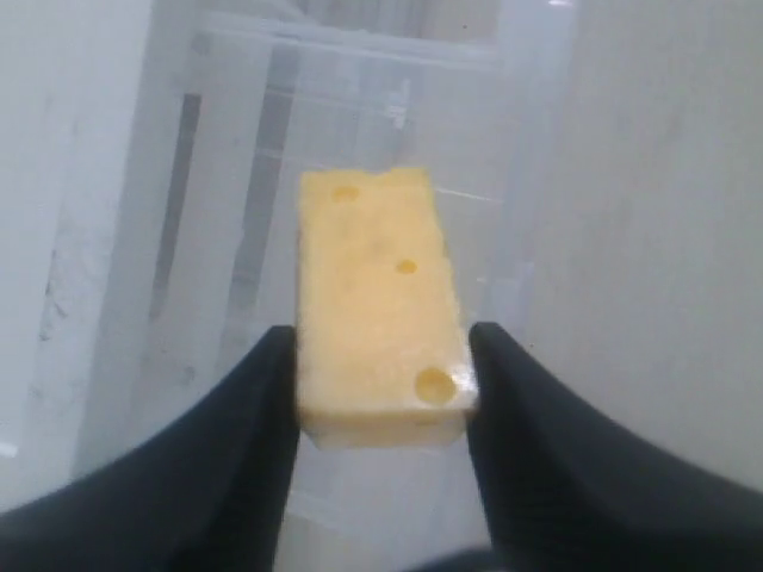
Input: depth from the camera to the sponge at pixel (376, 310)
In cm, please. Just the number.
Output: 11.5
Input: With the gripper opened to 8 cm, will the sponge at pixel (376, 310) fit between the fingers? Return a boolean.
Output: true
